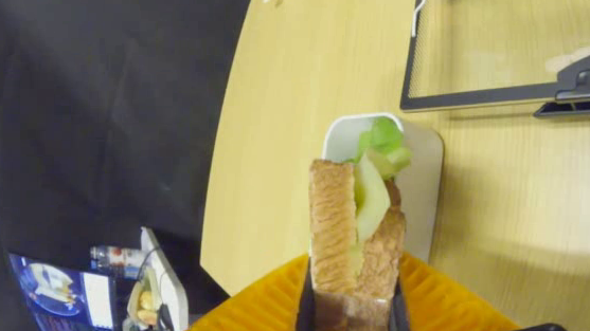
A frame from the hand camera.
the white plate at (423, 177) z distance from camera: 18.6cm
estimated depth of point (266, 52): 45.4cm
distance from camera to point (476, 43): 19.2cm
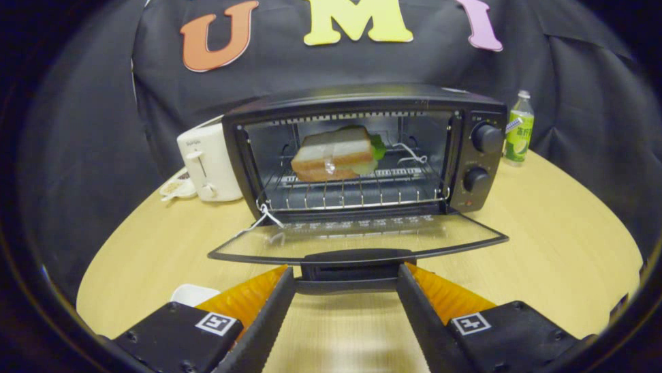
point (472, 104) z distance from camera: 17.9cm
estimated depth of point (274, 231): 31.8cm
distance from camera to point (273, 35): 51.6cm
